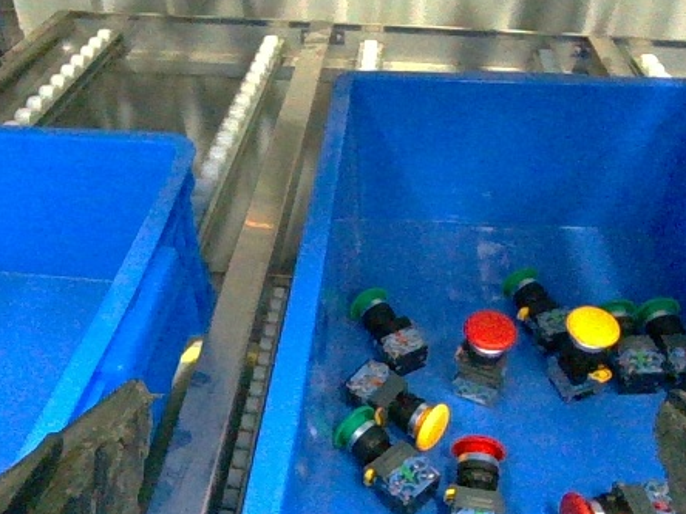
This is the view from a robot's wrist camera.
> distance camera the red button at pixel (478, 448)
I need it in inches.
about 17.4 inches
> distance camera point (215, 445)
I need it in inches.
about 16.3 inches
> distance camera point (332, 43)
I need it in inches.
about 39.4 inches
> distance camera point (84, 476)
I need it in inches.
about 3.1 inches
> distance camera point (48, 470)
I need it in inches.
about 3.0 inches
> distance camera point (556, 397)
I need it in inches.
about 19.8 inches
